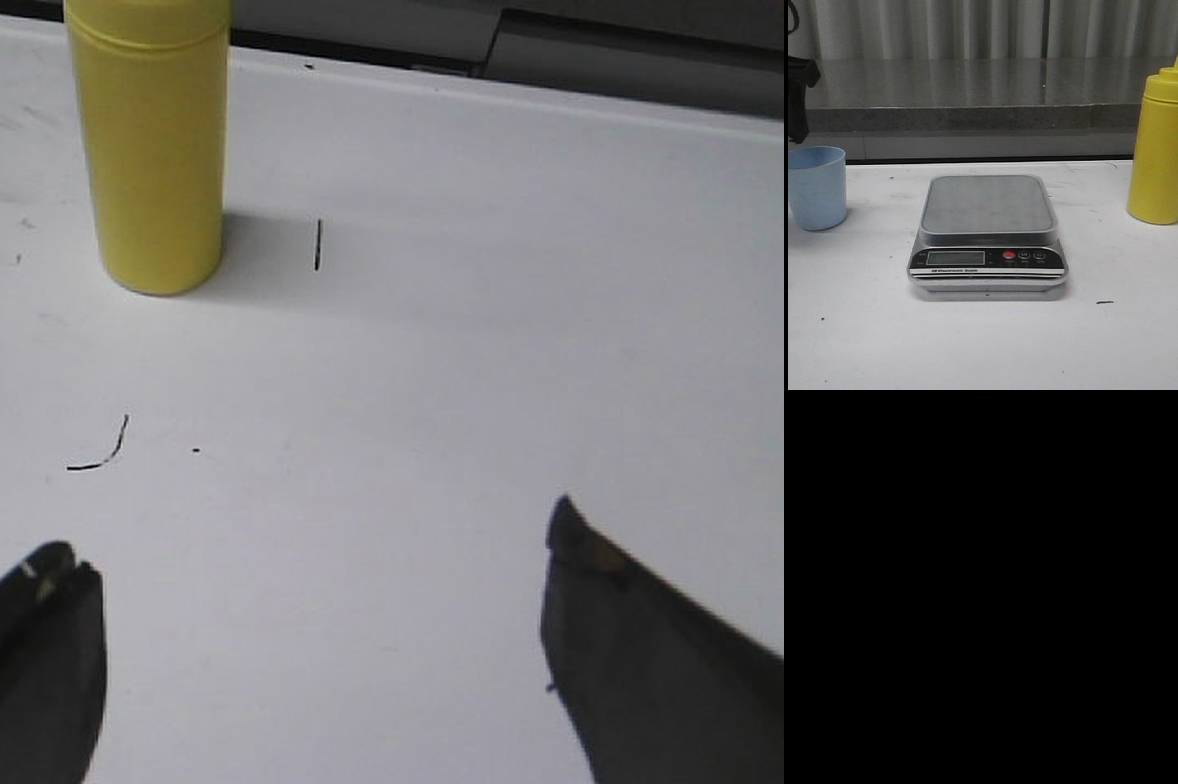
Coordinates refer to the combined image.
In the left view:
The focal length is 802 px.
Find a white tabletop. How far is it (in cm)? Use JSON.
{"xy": [98, 456], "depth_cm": 36.1}
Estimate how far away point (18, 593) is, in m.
0.094
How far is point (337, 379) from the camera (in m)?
0.399
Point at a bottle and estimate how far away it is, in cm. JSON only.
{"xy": [153, 138], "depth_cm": 32.7}
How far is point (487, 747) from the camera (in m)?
0.311
